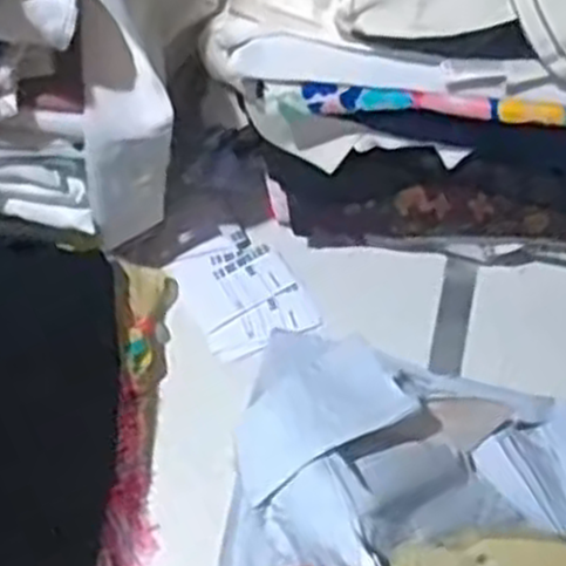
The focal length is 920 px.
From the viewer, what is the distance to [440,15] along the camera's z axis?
19.25 inches

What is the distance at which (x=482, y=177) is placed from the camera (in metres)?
0.56

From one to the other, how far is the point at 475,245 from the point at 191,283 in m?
0.19

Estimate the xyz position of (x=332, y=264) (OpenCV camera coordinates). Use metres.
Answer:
(0.033, -0.012, 0.634)

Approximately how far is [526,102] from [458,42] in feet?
0.16

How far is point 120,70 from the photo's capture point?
18.30 inches

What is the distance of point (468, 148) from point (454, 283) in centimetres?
12.2

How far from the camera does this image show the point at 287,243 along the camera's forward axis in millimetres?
628

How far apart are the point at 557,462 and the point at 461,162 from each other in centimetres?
18.8

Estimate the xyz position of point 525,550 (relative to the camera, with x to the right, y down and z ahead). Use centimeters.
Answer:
(10.4, 11.4, 39.1)

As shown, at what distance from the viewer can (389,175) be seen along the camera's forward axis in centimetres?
57.0

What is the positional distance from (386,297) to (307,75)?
18.4cm

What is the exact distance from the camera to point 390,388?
1.561 ft

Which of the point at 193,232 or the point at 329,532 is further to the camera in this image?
the point at 193,232

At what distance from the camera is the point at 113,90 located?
466 mm

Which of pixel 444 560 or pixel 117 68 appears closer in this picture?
pixel 444 560

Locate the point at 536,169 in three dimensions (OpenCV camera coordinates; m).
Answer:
(0.146, -0.065, 0.549)

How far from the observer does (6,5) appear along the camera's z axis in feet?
1.30

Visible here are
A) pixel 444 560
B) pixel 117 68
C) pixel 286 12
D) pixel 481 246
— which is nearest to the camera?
pixel 444 560

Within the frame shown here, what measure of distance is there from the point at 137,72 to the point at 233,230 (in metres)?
0.17

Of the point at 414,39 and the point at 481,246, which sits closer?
the point at 414,39

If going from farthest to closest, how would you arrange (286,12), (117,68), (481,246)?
(481,246), (286,12), (117,68)

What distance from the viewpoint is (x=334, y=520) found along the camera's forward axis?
1.393 ft
